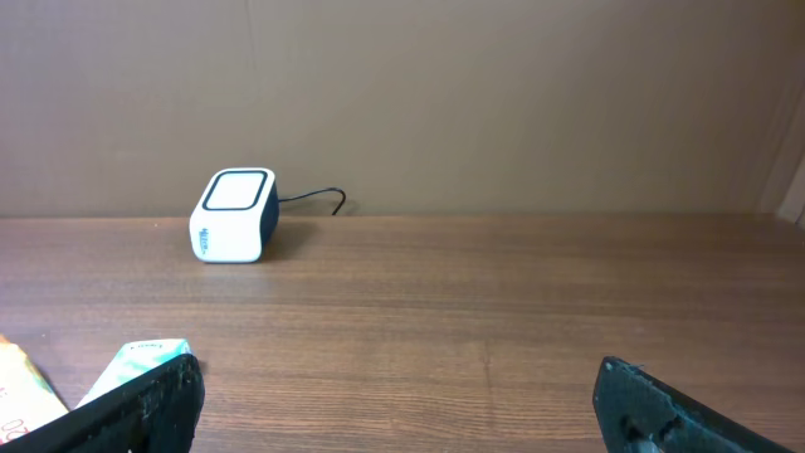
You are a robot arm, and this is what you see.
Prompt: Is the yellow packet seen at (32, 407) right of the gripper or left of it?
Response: That's left.

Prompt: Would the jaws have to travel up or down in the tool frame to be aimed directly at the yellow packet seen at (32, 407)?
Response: It's down.

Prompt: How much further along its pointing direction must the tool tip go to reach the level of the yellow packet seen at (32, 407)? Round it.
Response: About 14 cm along the axis.

